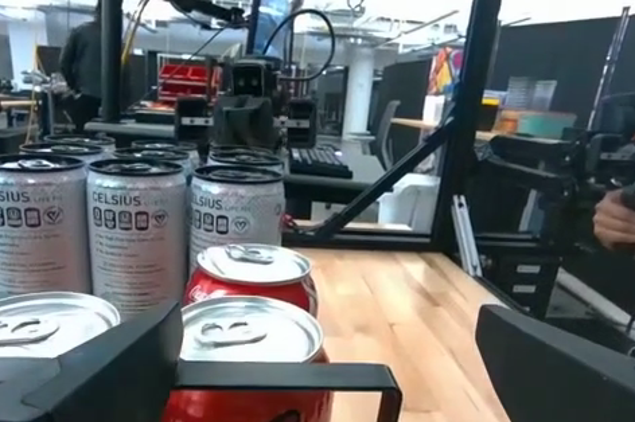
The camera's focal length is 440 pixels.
How far to the left or right of where the gripper is pointing is the red aluminium cola can at x=241, y=269? Answer in centimeters. Just the number. Positive means right. -> -3.3
Measured only along the gripper's pointing direction, how far away from the fingertips is the red aluminium cola can at x=241, y=269? Answer in centimeters. Just the number. -> 8.7
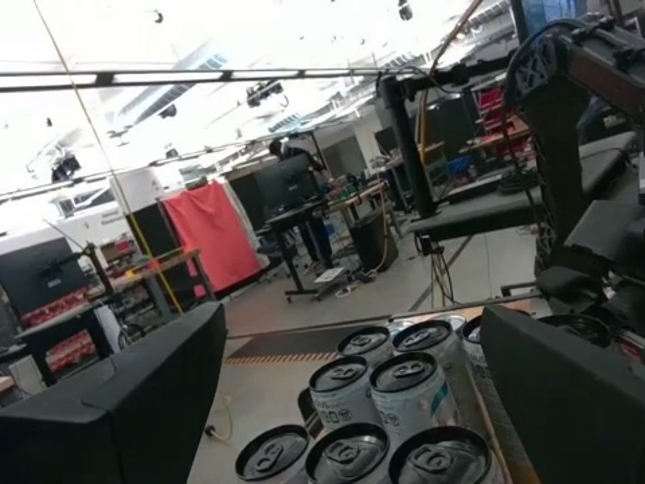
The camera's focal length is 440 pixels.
How far to the left or right of where the gripper is pointing is the black-topped can at x=270, y=461? Answer in centimeters. Just the number. Positive means right. -> -3.9
Measured only along the gripper's pointing direction, how far away from the fingertips is the black-topped can at x=270, y=461? Answer in centimeters. Just the number. -> 12.2
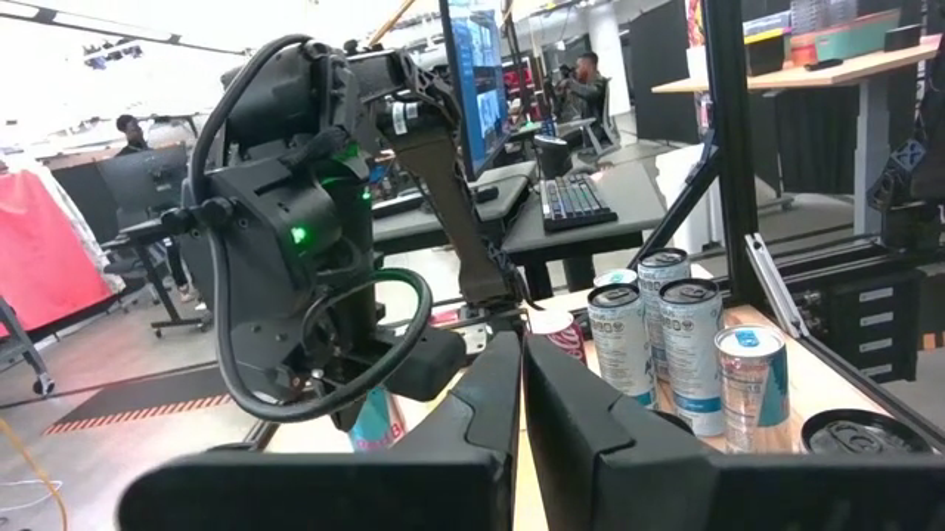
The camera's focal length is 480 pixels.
How far to the left or right of where the gripper is pointing is the dark lid at x=842, y=429? Answer in centimeters. Just the number. Positive means right. -> +19.3
Measured only along the gripper's pointing direction, how far away from the fingertips is the white can at x=614, y=303? Answer in centimeters. Just the number. -> 34.2
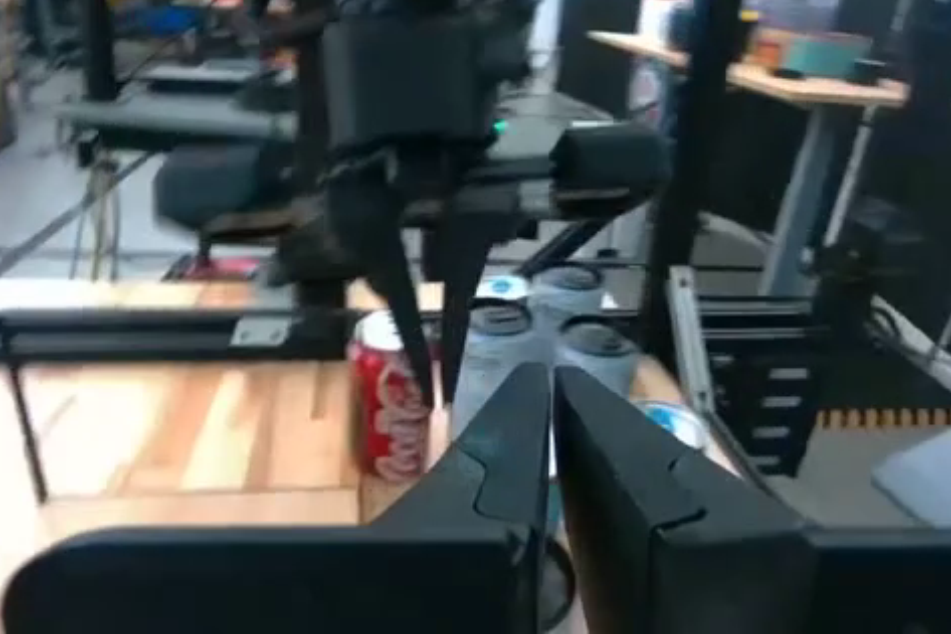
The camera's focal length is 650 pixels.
How far to the left or right of where the gripper is pointing is the red can at x=393, y=433? Answer in centimeters. Just the number. Count right as positive. -> -8.4
Measured only along the gripper's pointing direction, how far away from the fingertips is the dark lid at x=499, y=314? Answer in centimeters. Just the number. -> 32.3
